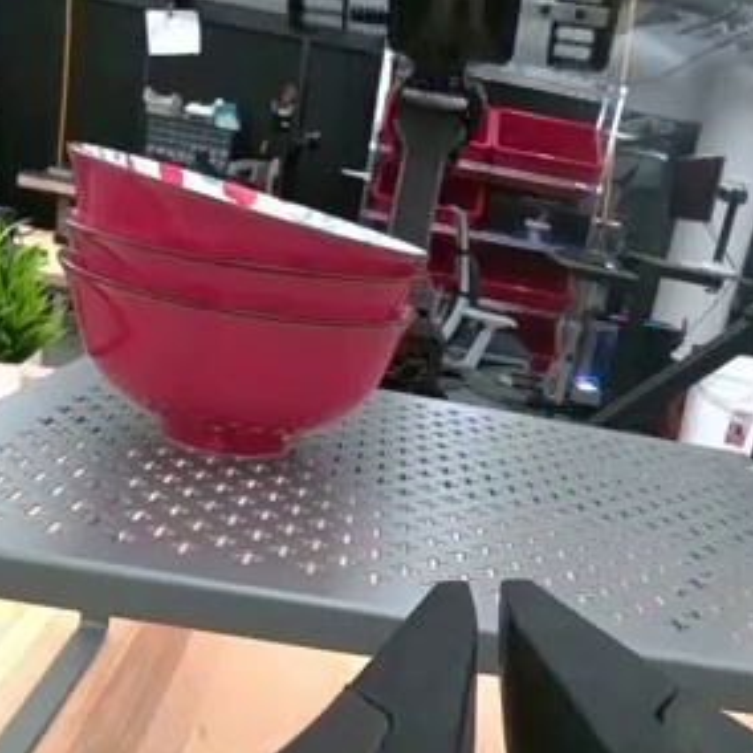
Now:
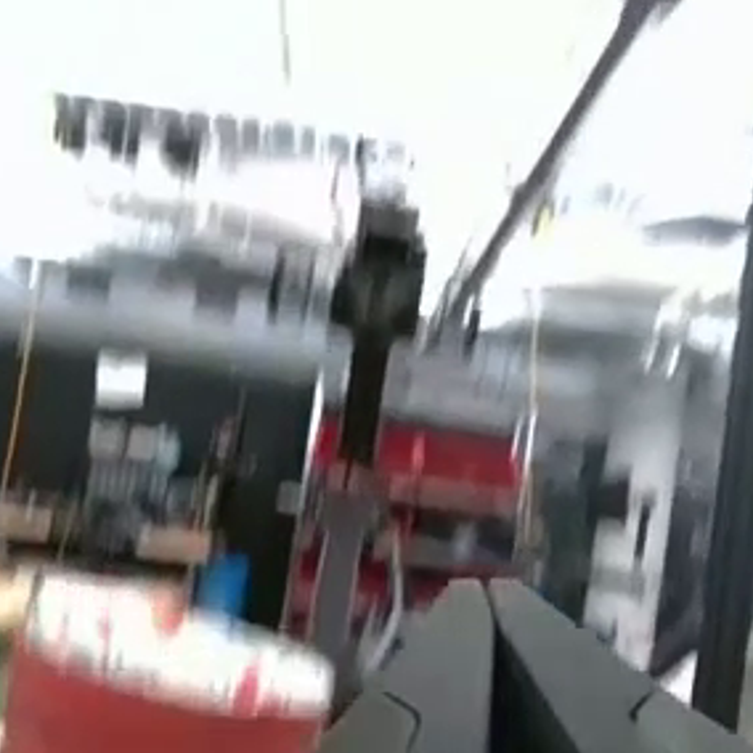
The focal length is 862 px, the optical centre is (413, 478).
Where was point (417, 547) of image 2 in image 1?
[486, 232]
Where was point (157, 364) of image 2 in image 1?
[211, 23]
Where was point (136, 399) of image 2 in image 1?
[191, 52]
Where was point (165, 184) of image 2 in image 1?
out of view
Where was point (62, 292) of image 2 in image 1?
out of view
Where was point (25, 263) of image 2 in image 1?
out of view
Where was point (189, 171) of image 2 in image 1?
out of view
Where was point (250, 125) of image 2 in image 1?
out of view
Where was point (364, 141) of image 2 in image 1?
out of view
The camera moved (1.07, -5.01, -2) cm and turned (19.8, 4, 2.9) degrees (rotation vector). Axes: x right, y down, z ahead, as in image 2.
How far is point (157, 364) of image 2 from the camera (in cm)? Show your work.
Same point in image 1: (211, 23)
Lens distortion: small
With the camera's turn undone = (211, 23) rotated by (-19.8, -4, -2.9) degrees = (157, 363)
Parallax in y = 363 − 364 = -1 px, too small to triangulate
Depth by eye ≈ 387.6 cm
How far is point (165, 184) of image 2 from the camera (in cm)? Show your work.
Same point in image 1: out of view, so can't triangulate
Depth by eye ≈ 403.5 cm
